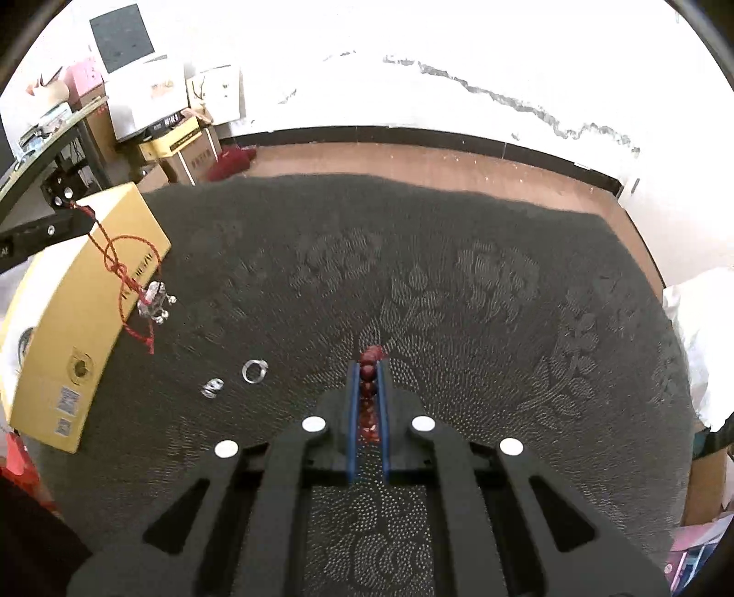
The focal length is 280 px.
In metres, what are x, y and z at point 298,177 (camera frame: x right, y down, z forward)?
(-0.103, -0.180, 0.372)

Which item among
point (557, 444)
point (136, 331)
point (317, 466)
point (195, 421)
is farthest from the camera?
point (136, 331)

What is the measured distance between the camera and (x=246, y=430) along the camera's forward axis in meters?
0.181

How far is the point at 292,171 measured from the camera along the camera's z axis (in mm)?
1235

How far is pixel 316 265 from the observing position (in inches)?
10.60

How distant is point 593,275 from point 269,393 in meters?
0.356

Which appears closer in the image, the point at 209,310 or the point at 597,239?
the point at 209,310

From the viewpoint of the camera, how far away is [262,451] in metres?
0.072

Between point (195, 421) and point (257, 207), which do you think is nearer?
point (195, 421)

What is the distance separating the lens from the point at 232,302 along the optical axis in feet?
0.815

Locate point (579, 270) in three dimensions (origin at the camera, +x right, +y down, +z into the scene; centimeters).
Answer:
(24.1, -3.5, 25.4)

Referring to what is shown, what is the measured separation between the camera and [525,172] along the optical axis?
1189mm

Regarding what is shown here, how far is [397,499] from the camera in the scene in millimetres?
152

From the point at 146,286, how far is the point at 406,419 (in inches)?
13.60

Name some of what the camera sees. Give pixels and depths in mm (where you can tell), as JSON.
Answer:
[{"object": "dark red bead bracelet", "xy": [370, 358]}, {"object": "silver charm", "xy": [153, 301], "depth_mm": 253}, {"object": "dark patterned cloth", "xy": [458, 285], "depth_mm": 248}]

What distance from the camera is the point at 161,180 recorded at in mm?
962

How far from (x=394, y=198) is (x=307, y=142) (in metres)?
1.388

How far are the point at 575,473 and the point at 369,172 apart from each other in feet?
4.170
